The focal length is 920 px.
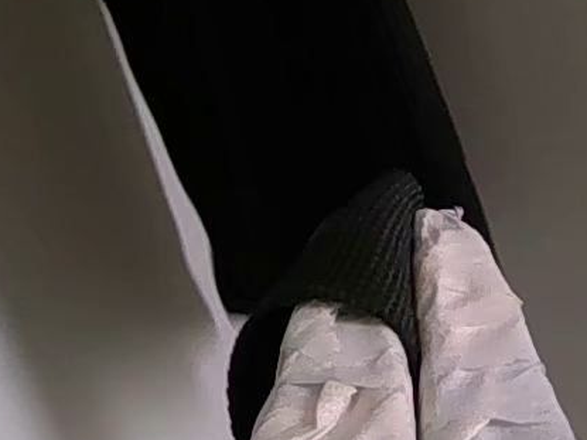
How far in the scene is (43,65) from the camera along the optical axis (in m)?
0.721

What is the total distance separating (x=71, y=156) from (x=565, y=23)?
38.1 centimetres

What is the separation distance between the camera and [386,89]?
1.296ft

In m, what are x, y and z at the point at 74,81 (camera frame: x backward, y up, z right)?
(-0.741, 0.109, -0.174)

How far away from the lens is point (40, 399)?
2.221 ft

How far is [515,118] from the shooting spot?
25.29 inches

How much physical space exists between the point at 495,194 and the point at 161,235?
28.5cm

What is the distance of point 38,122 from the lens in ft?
2.336

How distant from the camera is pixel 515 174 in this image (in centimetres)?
65.7

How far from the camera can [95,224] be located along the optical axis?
73.8 centimetres

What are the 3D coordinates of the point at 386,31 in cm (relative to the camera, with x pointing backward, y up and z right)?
(-38.8, 7.8, 3.9)

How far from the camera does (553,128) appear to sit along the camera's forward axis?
0.626 meters

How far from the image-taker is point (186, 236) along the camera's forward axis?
31.66 inches

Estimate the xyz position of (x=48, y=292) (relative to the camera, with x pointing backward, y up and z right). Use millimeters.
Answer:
(-696, -55, -185)
